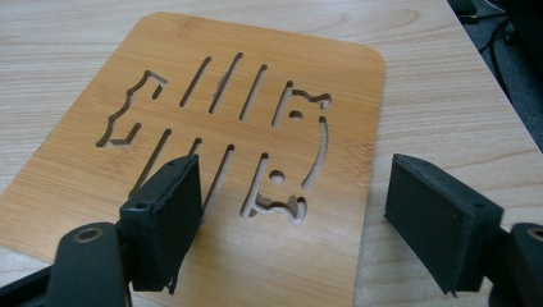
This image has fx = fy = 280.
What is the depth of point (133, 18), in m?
0.17
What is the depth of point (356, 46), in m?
0.15
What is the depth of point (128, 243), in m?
0.06
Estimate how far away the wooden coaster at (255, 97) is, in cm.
12.4
